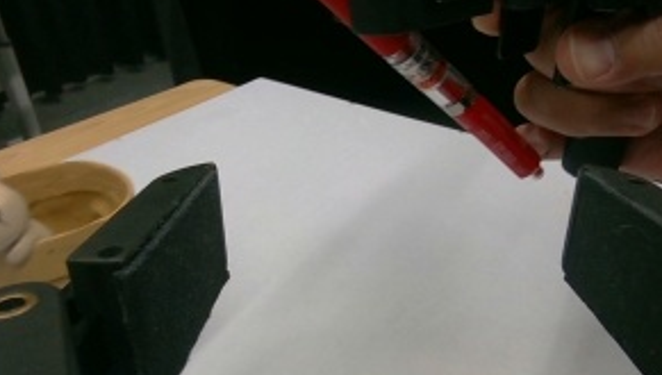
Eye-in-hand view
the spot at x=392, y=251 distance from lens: 321 mm
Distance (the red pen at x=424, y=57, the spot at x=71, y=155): 409 mm
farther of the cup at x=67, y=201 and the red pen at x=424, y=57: the cup
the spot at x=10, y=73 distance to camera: 1602 mm
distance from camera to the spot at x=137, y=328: 75 mm
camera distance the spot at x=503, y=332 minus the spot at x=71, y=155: -203 mm
